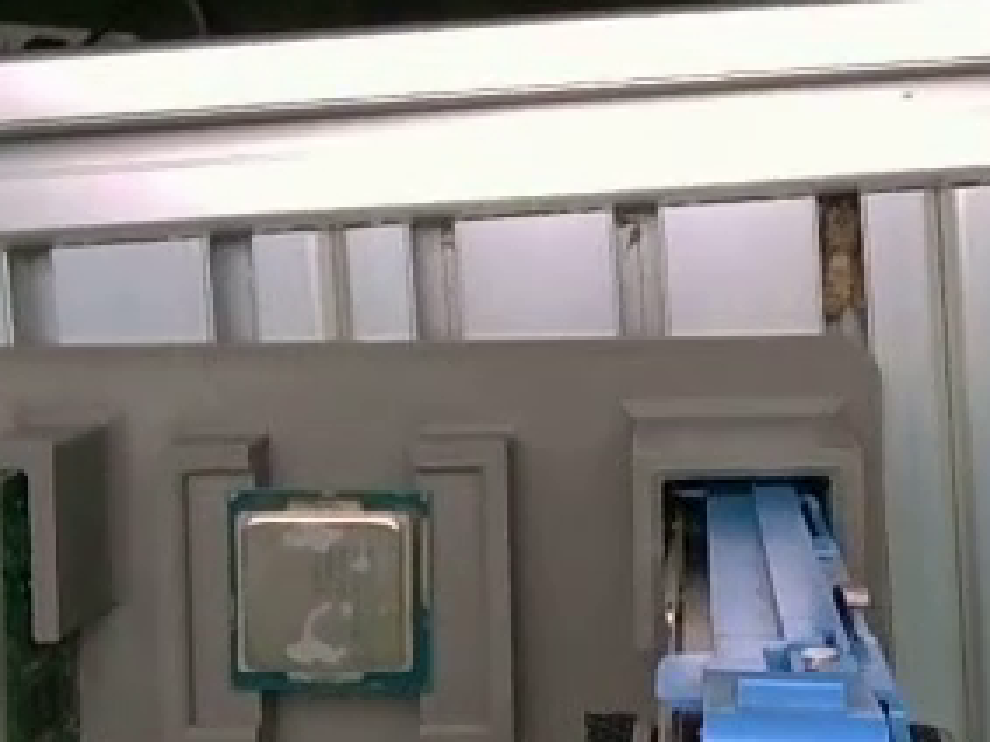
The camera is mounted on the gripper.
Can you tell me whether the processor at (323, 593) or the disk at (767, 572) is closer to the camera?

disk

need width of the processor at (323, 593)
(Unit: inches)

1.4

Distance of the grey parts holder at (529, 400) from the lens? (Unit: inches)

10.4

